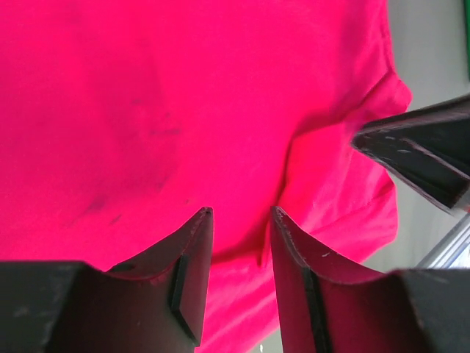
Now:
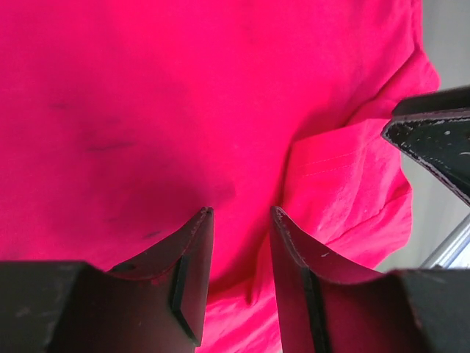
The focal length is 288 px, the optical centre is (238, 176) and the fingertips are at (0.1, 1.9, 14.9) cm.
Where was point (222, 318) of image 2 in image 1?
[236, 282]
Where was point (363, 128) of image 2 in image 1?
[348, 132]
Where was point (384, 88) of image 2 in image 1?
[365, 100]
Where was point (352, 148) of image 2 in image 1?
[339, 148]
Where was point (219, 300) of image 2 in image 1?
[233, 265]
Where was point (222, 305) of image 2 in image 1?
[236, 268]
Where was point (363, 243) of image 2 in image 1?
[354, 233]
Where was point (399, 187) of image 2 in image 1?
[385, 185]
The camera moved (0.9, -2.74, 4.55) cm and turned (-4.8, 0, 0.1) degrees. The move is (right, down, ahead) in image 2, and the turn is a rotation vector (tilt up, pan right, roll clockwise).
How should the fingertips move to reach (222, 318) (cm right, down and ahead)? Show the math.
Match in image 1: (236, 282)
Lens distortion: small
With the camera's turn undone = (236, 282) rotated by (4.8, 0, -0.1) degrees = (236, 255)
Shift in y = 255 - 318 = -63 px
Pixels from centre = 255 - 176 = 79 px
Depth = (focal length * move down - pixels from centre * move ahead) / shift = (288 * (-2.74) - 79 * 4.55) / (-63) = (-789.12 - 359.45) / (-63) = -1148.57 / (-63) = 18.2 cm
Right of the camera = (x - centre x) * depth / focal length = (222 - 238) * 18.2 / 288 = -1.0 cm
Down from the camera = (y - centre y) * depth / focal length = (318 - 176) * 18.2 / 288 = 9.0 cm
From the fingertips = (right, down, depth) - fingertips = (-1.0, 9.0, 18.2) - (0.1, 1.9, 14.9) = (-1.1, 7.1, 3.3) cm
If I closed now, would that point be between the fingertips? no
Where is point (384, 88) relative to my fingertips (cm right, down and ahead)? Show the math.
Match in image 1: (365, 100)
Lens distortion: small
With the camera's turn undone = (365, 100) rotated by (4.8, 0, -0.1) degrees = (368, 73)
Shift in x = 368 - 384 = -16 px
Pixels from centre = 368 - 238 = 130 px
Depth = (focal length * move right - pixels from centre * move ahead) / shift = (288 * 0.9 - 130 * 4.55) / (-16) = (259.2 - 591.5) / (-16) = -332.3 / (-16) = 20.8 cm
Right of the camera ≈ 10.7 cm
Down from the camera ≈ -6.5 cm
From the fingertips = (right, down, depth) - fingertips = (10.7, -6.5, 20.8) - (0.1, 1.9, 14.9) = (10.6, -8.4, 5.9) cm
If I closed now, would that point be between the fingertips? no
